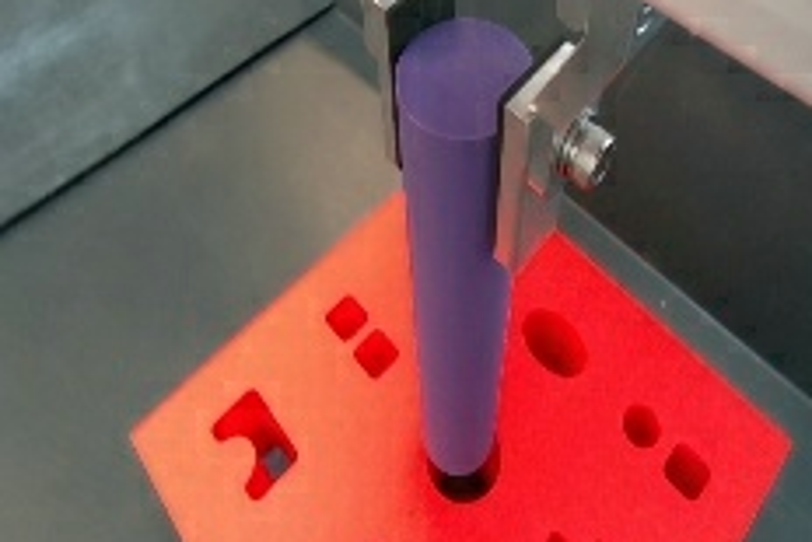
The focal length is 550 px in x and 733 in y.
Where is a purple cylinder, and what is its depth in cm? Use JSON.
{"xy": [453, 82], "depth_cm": 11.8}
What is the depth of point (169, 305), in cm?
36.4
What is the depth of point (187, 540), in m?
0.242
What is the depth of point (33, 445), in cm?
32.0
